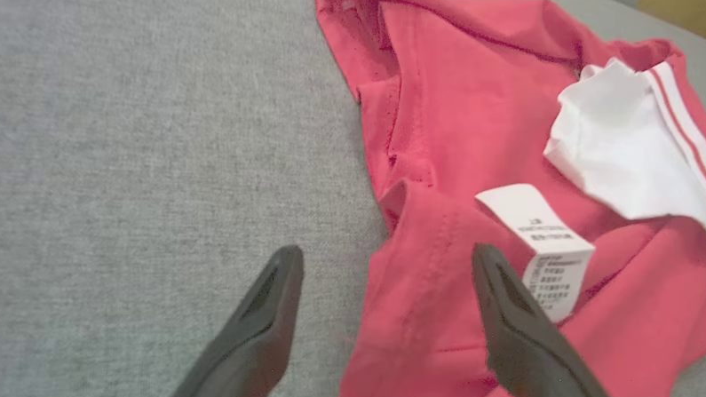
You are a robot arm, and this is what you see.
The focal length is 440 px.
The camera sees pixel (136, 180) at a depth of 140 mm.
The camera sees pixel (122, 11) at a depth of 176 mm.
Along the camera's viewing axis, pixel (162, 154) is 148 mm out.
As far as I can tell, pixel (267, 229) is 145 mm from the camera.
Pixel (340, 327) has a depth from the camera of 137 mm.
